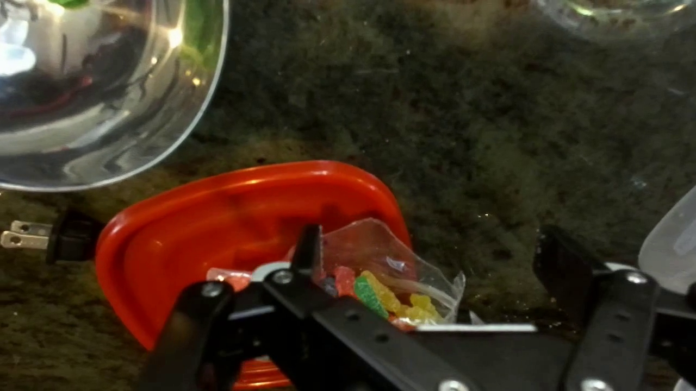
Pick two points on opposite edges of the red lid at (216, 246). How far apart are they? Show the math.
True size ~ 14.4 cm
Edges: (104, 292), (380, 181)
Size in pixels = sqrt((380 - 104)**2 + (292 - 181)**2) = 297 px
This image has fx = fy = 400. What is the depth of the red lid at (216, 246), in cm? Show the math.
Depth = focal length * true size / size in pixels = 400 * 14.4 / 297 = 19.4 cm
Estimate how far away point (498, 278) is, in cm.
24.3
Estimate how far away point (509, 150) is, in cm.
19.3
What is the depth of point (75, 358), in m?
0.260
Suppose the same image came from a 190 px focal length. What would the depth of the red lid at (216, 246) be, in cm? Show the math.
Depth = focal length * true size / size in pixels = 190 * 14.4 / 297 = 9.2 cm
